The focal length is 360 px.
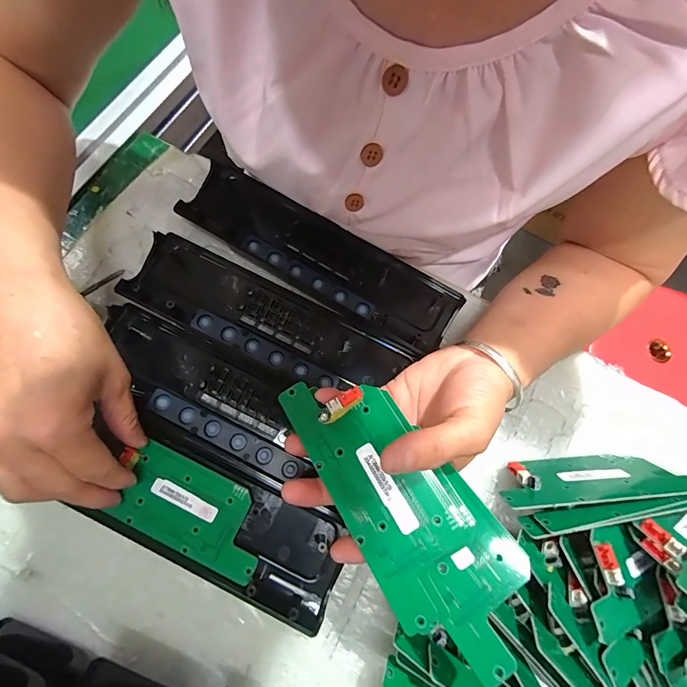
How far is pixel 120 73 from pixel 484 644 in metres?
0.530

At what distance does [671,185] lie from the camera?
17.3 centimetres

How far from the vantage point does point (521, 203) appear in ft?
0.620

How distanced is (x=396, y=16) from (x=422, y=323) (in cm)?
20.2

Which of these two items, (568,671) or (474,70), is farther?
(568,671)

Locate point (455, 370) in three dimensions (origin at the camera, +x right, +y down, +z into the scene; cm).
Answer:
(7.1, 1.7, 22.6)

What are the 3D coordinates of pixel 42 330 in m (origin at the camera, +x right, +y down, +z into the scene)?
(-0.158, -0.007, 0.188)

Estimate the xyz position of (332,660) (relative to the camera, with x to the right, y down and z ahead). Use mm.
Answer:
(-7, 214, 242)

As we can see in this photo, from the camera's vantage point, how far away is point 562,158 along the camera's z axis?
166mm

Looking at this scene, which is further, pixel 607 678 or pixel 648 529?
pixel 648 529

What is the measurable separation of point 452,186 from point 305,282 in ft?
0.480

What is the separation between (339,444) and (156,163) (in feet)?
1.043

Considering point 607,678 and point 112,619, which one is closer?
point 607,678

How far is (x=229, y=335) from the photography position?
0.955 ft

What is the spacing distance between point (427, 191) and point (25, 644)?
0.362 meters

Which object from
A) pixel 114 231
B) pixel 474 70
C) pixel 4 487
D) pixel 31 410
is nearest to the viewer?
pixel 474 70

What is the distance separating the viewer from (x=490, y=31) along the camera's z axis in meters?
0.143

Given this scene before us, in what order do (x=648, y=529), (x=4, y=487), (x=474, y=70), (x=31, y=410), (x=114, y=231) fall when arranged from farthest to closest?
1. (x=114, y=231)
2. (x=648, y=529)
3. (x=4, y=487)
4. (x=31, y=410)
5. (x=474, y=70)

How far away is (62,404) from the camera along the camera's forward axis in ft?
0.597

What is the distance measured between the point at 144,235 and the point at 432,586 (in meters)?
0.336

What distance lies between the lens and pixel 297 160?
7.70 inches

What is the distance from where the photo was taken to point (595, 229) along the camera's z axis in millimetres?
291

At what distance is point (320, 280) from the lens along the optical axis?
0.306 meters
